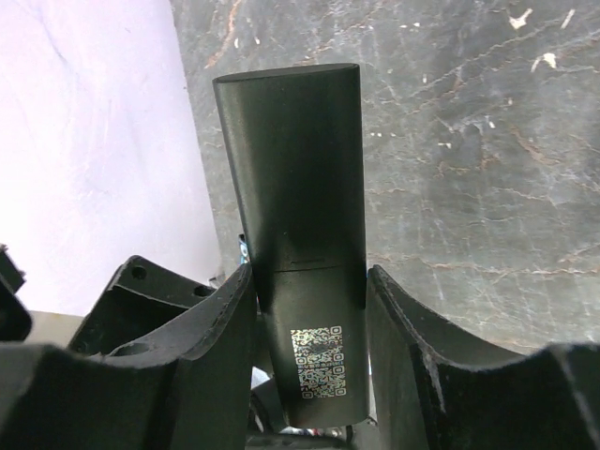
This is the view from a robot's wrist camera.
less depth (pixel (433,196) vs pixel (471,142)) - pixel (471,142)
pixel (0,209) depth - 0.576 m
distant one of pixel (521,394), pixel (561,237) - pixel (561,237)
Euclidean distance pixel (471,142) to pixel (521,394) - 0.223 m
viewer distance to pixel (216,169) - 0.589 m
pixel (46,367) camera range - 0.035 m
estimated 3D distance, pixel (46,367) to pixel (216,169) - 0.570 m
